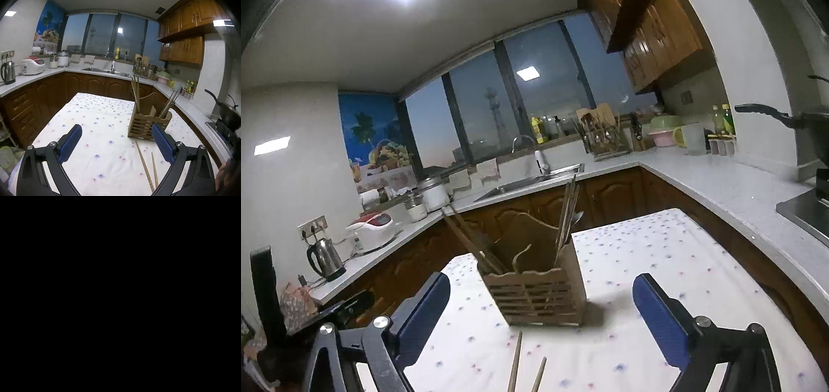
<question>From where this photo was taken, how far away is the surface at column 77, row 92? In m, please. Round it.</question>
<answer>Around 1.4 m.</answer>
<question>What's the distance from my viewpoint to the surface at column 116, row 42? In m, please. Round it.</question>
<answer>It's roughly 1.8 m from the lens.</answer>
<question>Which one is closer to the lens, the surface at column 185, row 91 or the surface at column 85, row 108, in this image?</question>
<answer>I'd say the surface at column 85, row 108.</answer>
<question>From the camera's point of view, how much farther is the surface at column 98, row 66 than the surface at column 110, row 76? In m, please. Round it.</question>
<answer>It's 0.5 m deeper.</answer>
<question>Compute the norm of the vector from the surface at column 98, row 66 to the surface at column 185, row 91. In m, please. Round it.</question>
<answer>1.6 m</answer>
